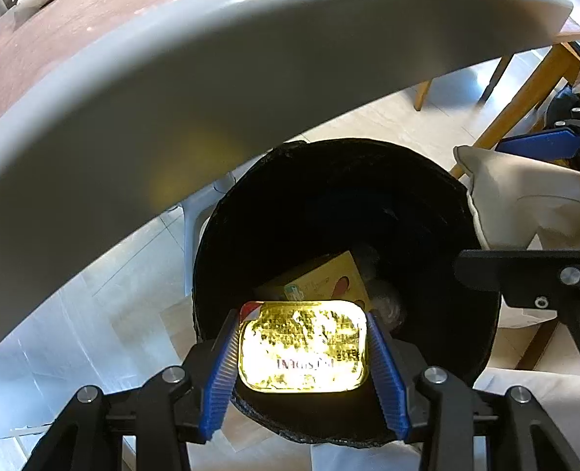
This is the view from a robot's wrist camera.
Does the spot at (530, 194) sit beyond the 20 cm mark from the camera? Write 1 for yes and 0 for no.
0

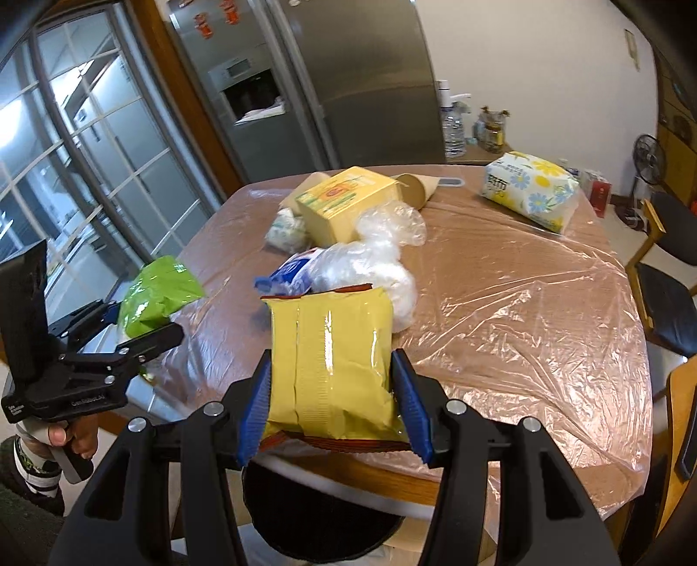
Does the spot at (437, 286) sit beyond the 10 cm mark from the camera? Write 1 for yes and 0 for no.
1

